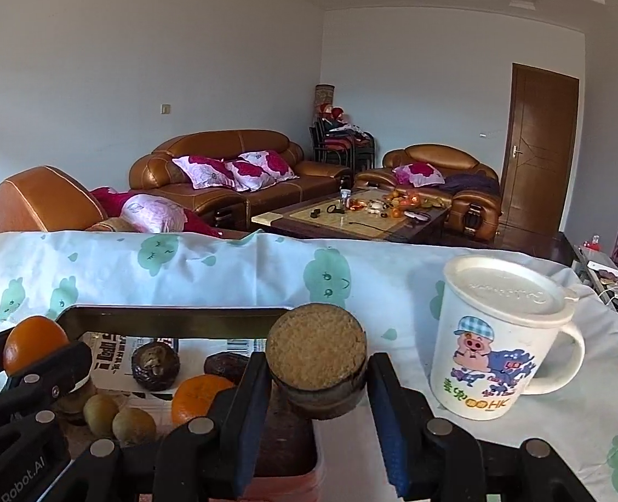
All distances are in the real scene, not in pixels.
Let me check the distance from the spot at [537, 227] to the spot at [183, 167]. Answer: Roughly 4035 millimetres.
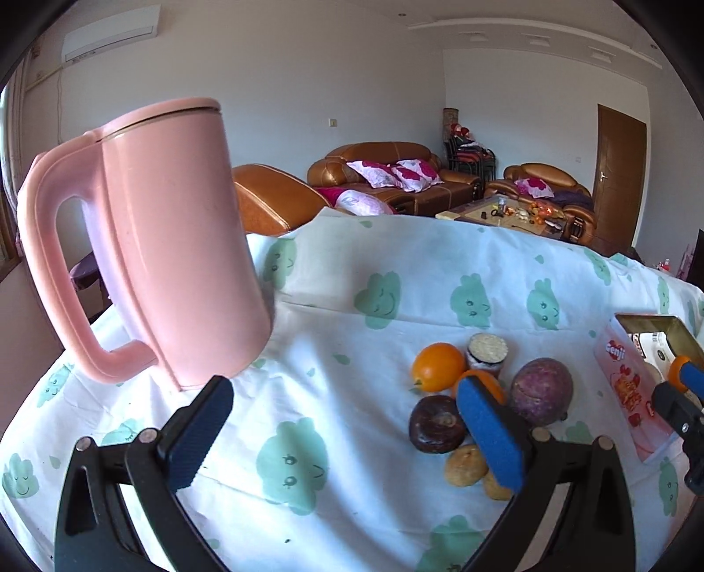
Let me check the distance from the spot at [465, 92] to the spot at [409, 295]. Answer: Roughly 4804 millimetres.
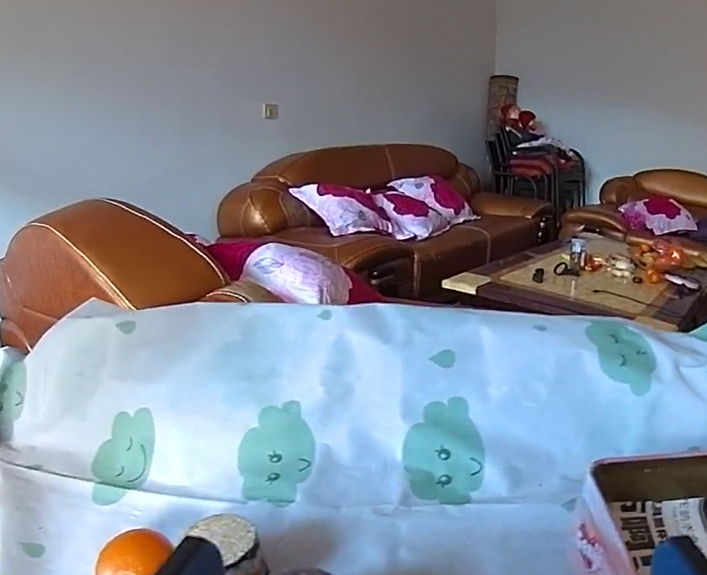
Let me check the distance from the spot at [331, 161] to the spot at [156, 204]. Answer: Roughly 999 millimetres.
